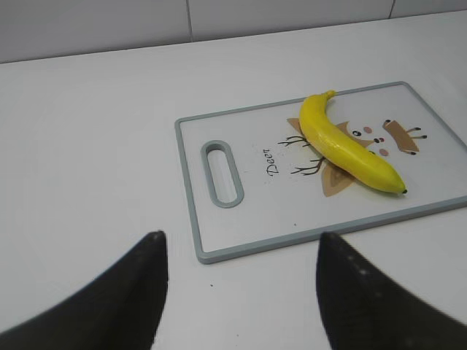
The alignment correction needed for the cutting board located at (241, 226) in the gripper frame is 0.1 inches to the right and 5.3 inches down.
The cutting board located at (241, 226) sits 11.2 inches from the gripper's fingertips.
